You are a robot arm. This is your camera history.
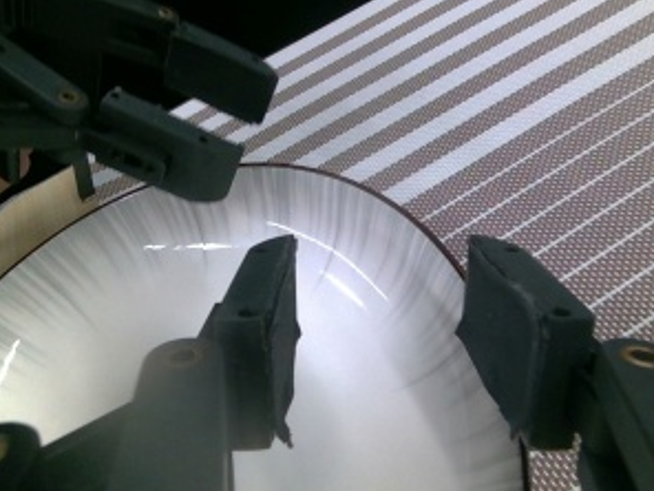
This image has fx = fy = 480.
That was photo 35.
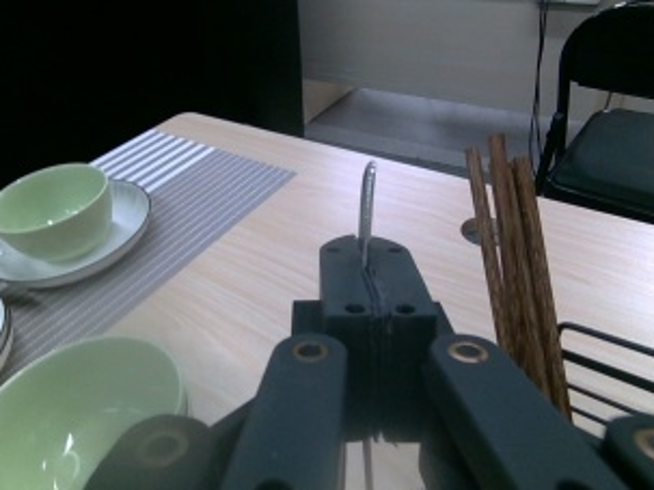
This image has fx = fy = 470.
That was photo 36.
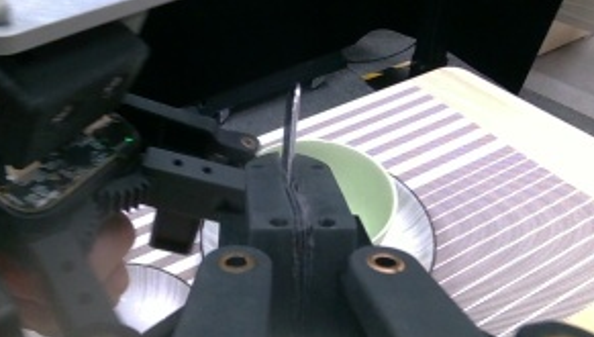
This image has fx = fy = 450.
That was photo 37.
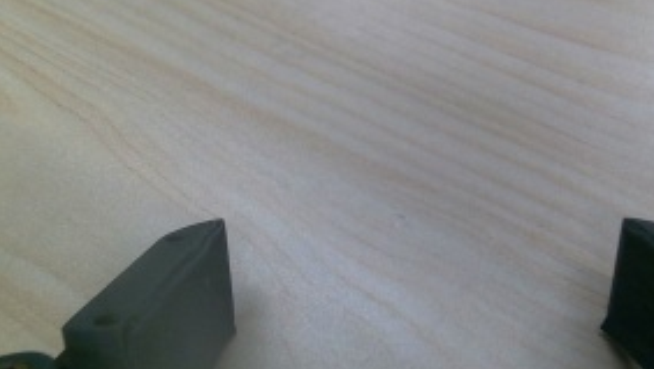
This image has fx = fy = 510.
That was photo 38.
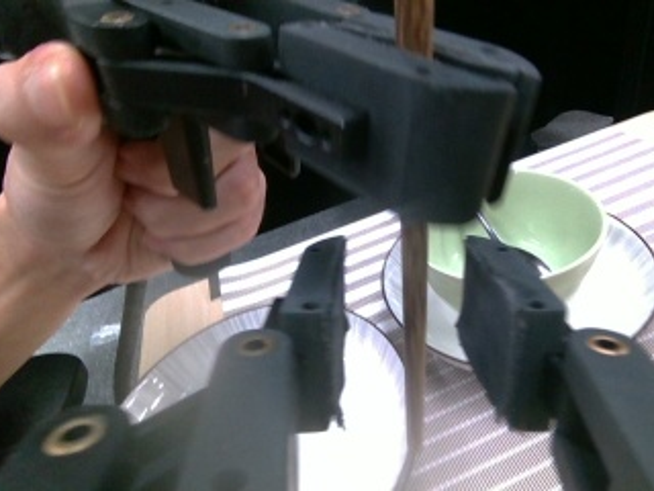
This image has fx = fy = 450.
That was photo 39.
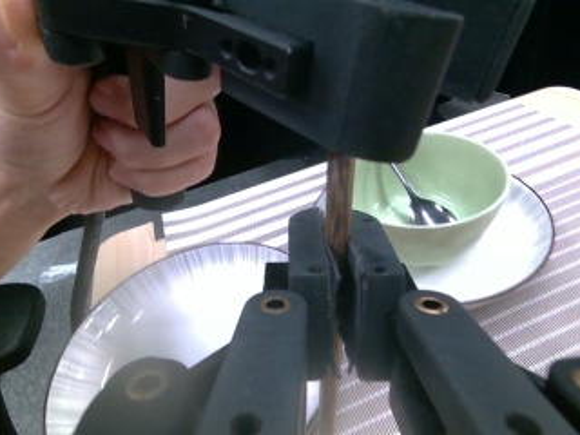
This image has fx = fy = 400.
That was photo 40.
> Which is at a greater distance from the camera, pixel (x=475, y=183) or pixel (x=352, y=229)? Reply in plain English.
Pixel (x=475, y=183) is the farther one.
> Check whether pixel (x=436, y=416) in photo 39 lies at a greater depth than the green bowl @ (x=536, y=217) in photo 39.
no
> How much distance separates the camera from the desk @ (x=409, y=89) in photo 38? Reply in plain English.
133 mm from the camera.
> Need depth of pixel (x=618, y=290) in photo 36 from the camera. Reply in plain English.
Approximately 412 mm.
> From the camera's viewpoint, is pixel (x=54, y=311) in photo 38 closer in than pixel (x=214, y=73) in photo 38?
yes
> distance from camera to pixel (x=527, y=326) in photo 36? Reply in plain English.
It's about 206 mm away.
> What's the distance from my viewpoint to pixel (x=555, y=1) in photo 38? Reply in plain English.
Estimated at 147 mm.
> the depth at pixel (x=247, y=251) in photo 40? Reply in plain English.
I'd estimate 311 mm.
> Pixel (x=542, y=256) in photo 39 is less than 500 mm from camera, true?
yes
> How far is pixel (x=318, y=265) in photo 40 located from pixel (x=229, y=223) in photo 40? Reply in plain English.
The distance is about 324 mm.
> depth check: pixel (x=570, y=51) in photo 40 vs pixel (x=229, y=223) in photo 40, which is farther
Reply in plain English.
Farther: pixel (x=570, y=51) in photo 40
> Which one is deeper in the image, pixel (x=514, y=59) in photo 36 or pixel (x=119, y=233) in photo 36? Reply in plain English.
I think pixel (x=514, y=59) in photo 36.
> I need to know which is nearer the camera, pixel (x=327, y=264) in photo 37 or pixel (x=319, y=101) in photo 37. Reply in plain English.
Should be pixel (x=327, y=264) in photo 37.
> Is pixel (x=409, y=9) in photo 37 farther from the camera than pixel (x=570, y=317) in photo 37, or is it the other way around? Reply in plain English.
Pixel (x=409, y=9) in photo 37 is more distant.
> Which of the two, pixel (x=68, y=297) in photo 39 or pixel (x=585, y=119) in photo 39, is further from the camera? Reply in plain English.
Pixel (x=585, y=119) in photo 39 is more distant.
